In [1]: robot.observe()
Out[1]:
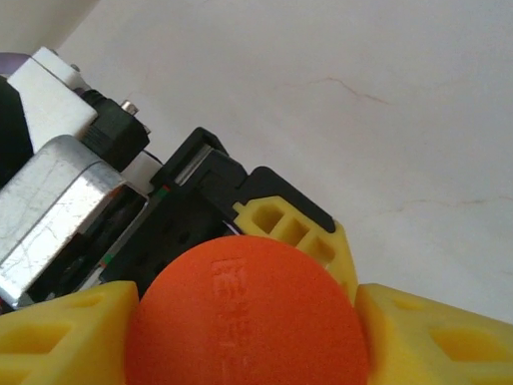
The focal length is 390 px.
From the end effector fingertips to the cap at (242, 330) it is 1.8 centimeters.
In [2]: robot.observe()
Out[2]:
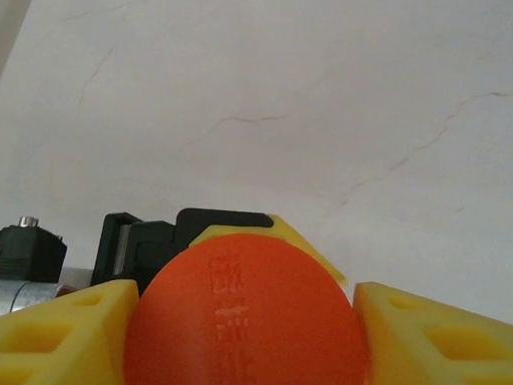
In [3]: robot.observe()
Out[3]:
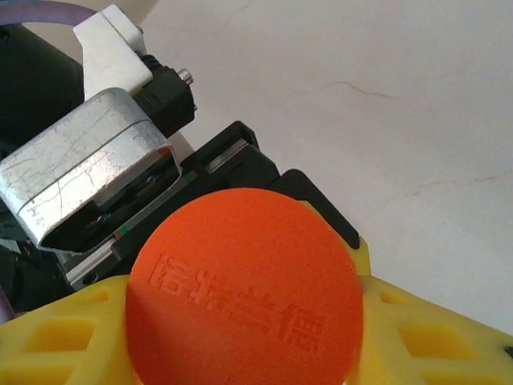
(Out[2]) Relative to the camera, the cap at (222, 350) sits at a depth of 7.9 centimeters.
